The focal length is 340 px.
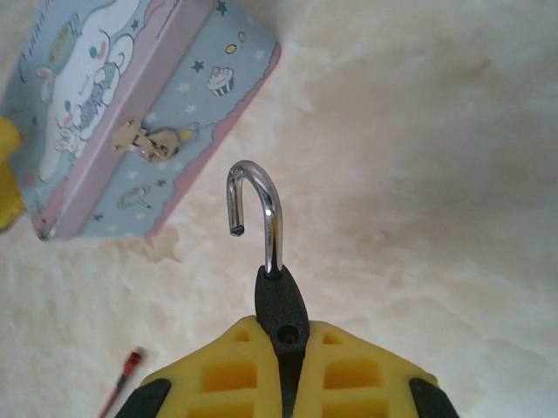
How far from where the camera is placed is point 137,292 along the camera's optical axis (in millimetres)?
266

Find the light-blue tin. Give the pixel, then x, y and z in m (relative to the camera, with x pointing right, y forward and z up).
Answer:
[132, 104], at (-0.071, 0.165, 0.052)

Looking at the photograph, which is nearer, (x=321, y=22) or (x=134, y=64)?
(x=134, y=64)

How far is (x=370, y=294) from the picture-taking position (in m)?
0.168

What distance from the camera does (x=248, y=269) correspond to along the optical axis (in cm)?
20.9

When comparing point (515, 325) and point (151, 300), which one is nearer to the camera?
point (515, 325)

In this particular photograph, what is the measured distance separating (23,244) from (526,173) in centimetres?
46.4

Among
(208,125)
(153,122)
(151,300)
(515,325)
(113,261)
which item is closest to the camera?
(515,325)

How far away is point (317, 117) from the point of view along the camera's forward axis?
19.0 centimetres

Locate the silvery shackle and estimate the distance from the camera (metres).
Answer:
(273,218), 0.095 metres

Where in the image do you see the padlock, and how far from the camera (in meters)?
(281, 305), 0.090 meters

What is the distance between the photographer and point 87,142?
17.8 cm

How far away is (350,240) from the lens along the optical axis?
175 millimetres

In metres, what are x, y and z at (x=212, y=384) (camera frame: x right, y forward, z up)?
(-0.014, 0.071, -0.036)

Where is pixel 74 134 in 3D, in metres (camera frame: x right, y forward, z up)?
(-0.112, 0.187, 0.043)

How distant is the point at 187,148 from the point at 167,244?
7.8cm

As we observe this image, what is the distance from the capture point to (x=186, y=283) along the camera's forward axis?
23.8 centimetres

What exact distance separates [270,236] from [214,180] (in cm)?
14.1

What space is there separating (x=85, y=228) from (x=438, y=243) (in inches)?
7.68

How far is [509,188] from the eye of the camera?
14.0 centimetres
